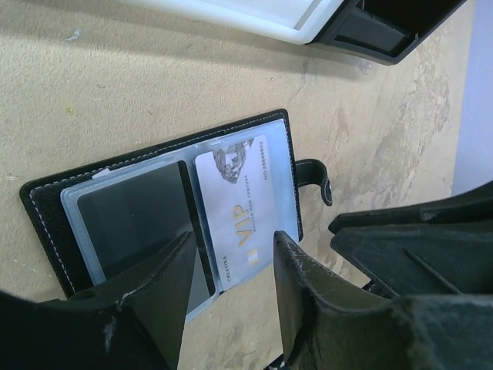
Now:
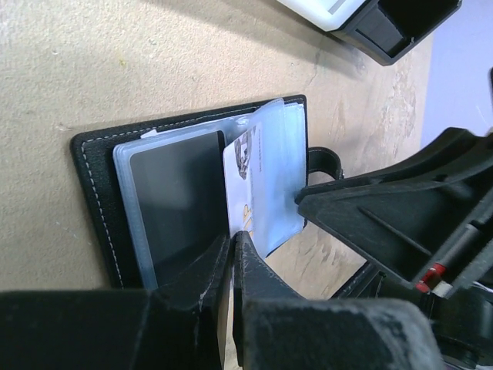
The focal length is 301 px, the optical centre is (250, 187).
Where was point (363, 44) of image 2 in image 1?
[352, 50]
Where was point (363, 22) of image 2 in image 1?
[344, 30]
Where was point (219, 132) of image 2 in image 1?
[180, 162]
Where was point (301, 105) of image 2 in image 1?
[282, 119]
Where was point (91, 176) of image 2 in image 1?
[41, 219]
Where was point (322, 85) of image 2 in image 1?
[313, 93]
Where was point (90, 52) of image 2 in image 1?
[34, 106]
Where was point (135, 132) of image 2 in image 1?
[86, 173]
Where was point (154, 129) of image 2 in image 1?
[107, 168]
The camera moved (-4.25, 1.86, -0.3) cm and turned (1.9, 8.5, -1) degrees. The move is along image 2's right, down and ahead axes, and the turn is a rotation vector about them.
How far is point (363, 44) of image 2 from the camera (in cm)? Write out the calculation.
Same point in image 1: (352, 50)
Lens distortion: small
With the camera's turn undone = (352, 50) rotated by (-1.9, -8.5, 1) degrees = (305, 68)
Disparity in x = 305 − 363 = -58 px
Pixels from centre = 305 − 250 = 55 px
Depth = (focal length × move right − pixels from centre × move ahead) / disparity = (301 × (-4.25) − 55 × (-0.3)) / (-58) = (-1279.25 − (-16.5)) / (-58) = -1262.75 / (-58) = 21.8 cm
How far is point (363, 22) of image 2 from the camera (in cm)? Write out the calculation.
Same point in image 1: (344, 30)
Lens distortion: small
With the camera's turn undone = (344, 30) rotated by (-1.9, -8.5, 1) degrees = (298, 49)
Disparity in x = 298 − 363 = -65 px
Pixels from centre = 298 − 250 = 48 px
Depth = (focal length × move right − pixels from centre × move ahead) / disparity = (301 × (-4.25) − 48 × (-0.3)) / (-65) = (-1279.25 − (-14.4)) / (-65) = -1264.85 / (-65) = 19.5 cm
